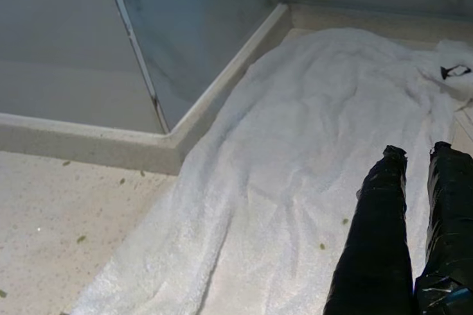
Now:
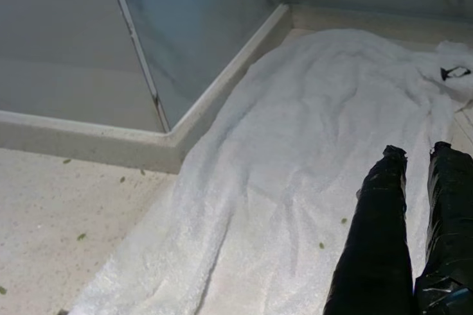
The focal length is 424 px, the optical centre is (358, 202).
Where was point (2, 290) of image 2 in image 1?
[2, 293]
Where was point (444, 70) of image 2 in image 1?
[444, 69]
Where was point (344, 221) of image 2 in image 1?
[345, 221]
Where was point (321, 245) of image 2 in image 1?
[321, 246]
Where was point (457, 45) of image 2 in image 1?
[457, 44]
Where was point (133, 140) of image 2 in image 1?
[133, 142]
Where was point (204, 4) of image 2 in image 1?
[203, 5]
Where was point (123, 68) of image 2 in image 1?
[121, 69]
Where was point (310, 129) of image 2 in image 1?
[310, 129]
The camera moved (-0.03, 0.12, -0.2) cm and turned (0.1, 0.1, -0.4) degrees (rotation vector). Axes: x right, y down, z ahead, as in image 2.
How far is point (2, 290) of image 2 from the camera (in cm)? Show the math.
Same point in image 1: (2, 293)
Lens distortion: small
Without the rotation = (2, 293) rotated by (-0.1, -0.1, 0.4) degrees = (0, 291)
Shift in x = 0 - 2 = -2 px, too small to triangulate
Depth by eye ≈ 38.0 cm
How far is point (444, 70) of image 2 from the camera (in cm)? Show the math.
Same point in image 1: (444, 69)
Lens distortion: small
Without the rotation = (444, 69) rotated by (-0.1, -0.1, 0.4) degrees = (444, 70)
Shift in x = 444 - 444 = 0 px, too small to triangulate
Depth by eye ≈ 60.0 cm
